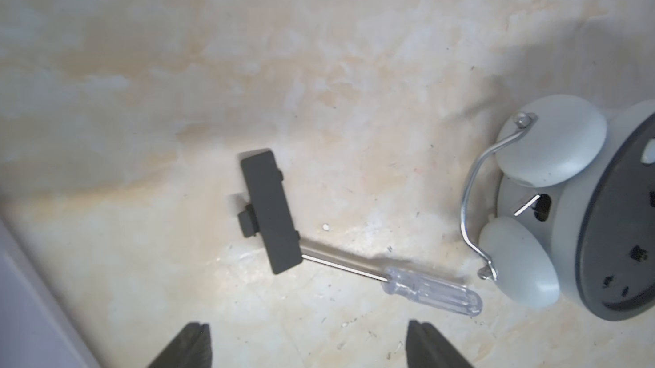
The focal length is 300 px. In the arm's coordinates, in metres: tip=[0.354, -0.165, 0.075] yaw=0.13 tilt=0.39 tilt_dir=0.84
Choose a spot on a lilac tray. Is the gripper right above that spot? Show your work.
Lilac tray: at (10, 336)
Spot straight below the gripper: (265, 244)
Error right in the image ≈ -0.109 m
Error up in the image ≈ -0.025 m
Image right, in the arm's axes = (cos(yaw), sin(yaw)) = (cos(0.13), sin(0.13)) = (0.992, 0.130)
Image up, in the arm's axes = (-sin(yaw), cos(yaw)) = (-0.130, 0.992)
Move = error right · image right + error up · image up = -0.109 · (0.992, 0.130) + (-0.025) · (-0.130, 0.992) = (-0.105, -0.039) m
New position = tip + move = (0.354, -0.165) + (-0.105, -0.039) = (0.249, -0.204) m
Distance to move = √((-0.105)² + (-0.039)²) = 0.112 m
Lined up (within 0.02 m)? 0.112 ≥ 0.02, so no
